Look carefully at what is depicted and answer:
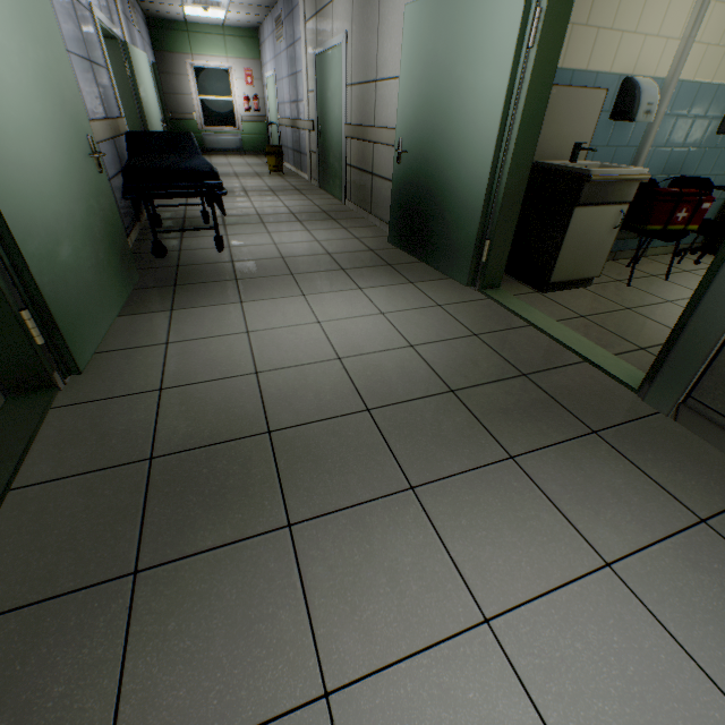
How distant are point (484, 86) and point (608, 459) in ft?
8.47

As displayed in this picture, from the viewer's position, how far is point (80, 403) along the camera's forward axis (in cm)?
183

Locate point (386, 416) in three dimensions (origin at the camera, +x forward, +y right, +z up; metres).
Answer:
(1.83, 0.12, -0.27)

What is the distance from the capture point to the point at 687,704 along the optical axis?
95cm

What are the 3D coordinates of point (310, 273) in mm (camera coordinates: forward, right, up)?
(3436, -488, 843)

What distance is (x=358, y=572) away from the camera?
3.94 feet

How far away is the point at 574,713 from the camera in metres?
0.93

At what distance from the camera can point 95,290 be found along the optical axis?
7.43 feet

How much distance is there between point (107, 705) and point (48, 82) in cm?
288

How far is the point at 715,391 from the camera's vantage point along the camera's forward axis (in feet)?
5.59

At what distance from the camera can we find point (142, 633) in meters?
1.04

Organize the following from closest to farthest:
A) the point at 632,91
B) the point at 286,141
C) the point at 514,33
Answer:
the point at 514,33, the point at 632,91, the point at 286,141

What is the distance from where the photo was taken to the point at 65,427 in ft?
5.56

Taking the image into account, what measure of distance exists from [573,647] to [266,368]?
5.86 ft

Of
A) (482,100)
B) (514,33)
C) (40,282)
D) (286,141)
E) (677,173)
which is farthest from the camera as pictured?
(286,141)

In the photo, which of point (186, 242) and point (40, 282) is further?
point (186, 242)

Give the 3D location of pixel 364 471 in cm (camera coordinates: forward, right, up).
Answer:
(154, 1, -46)

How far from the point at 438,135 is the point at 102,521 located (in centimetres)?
347

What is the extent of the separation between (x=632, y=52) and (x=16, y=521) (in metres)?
4.82

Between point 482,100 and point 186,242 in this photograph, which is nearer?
point 482,100

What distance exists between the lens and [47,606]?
3.57 ft

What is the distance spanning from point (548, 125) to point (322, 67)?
15.9ft

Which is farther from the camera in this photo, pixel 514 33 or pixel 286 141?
pixel 286 141
